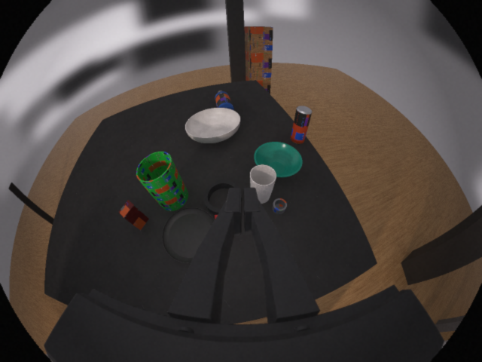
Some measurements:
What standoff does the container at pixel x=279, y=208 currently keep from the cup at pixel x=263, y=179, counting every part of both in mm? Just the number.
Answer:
16
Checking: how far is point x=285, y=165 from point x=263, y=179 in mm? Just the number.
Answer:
111
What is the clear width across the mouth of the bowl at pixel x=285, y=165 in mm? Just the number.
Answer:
131
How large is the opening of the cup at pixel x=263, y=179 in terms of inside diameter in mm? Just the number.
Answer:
57
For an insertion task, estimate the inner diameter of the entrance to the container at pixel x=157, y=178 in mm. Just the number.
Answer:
87
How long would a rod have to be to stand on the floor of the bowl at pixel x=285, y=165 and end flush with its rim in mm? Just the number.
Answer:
44
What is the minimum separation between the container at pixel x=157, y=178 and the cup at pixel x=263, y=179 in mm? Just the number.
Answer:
171
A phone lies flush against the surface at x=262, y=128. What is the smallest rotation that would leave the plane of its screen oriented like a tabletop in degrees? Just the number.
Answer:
0
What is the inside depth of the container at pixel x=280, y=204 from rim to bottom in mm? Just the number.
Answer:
20
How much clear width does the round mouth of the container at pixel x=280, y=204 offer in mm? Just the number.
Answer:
27
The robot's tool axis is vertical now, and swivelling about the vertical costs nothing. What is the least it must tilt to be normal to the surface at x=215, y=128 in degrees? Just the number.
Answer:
1
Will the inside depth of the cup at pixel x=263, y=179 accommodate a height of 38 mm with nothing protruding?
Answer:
Yes
